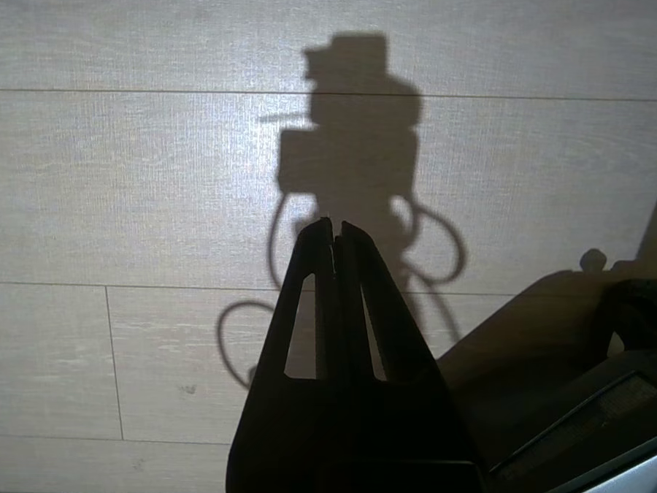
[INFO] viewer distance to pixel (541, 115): 464 mm.
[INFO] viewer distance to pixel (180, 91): 439 mm.
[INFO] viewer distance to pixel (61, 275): 481 mm.
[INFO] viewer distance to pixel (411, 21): 435 mm.
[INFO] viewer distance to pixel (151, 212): 468 mm.
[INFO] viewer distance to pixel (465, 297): 511 mm.
